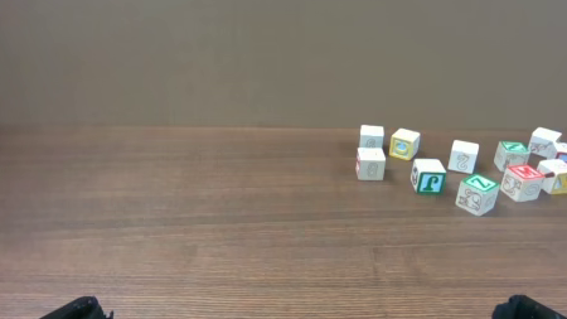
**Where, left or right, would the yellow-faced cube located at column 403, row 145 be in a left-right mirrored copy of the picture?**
left

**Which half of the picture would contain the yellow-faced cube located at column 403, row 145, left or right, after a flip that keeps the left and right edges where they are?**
right

